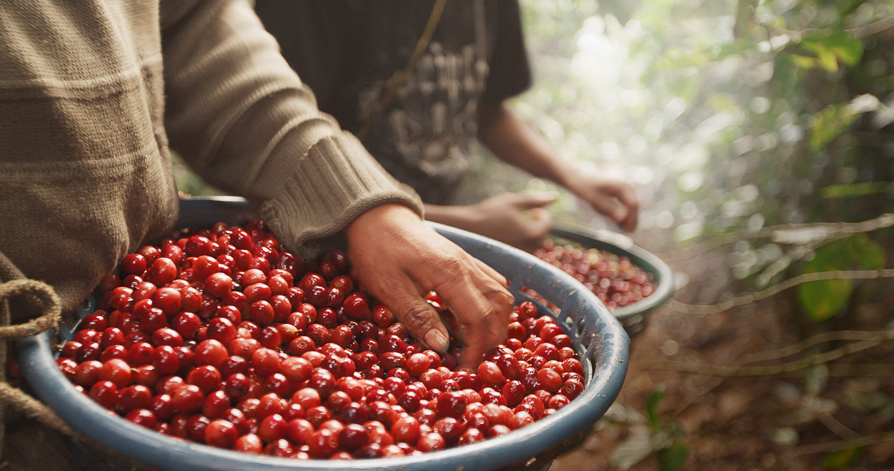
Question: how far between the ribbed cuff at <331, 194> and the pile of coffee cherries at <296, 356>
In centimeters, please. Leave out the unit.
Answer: 12.0

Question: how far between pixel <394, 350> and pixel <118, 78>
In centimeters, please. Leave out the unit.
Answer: 24.8

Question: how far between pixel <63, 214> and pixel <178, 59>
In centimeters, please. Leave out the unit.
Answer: 19.5

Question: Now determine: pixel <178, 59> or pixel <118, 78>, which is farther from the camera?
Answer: pixel <178, 59>

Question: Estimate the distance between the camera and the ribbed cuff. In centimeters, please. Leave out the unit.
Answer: 46.8

